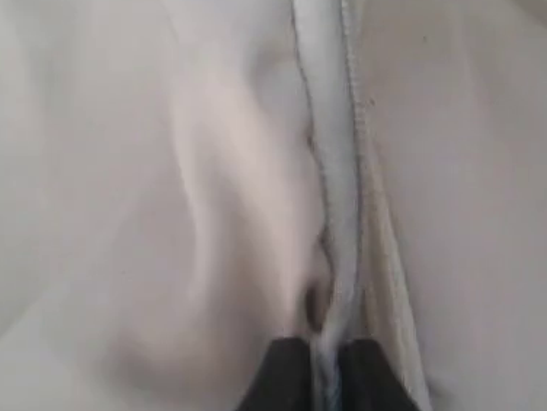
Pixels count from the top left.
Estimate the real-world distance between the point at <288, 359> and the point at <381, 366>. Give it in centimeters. roughly 1.4 centimeters
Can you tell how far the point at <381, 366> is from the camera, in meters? roughly 0.105 meters
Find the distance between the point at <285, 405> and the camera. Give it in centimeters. roughly 9.3 centimeters
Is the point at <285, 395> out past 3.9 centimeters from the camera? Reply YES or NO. YES
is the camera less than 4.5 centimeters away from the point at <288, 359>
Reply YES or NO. NO
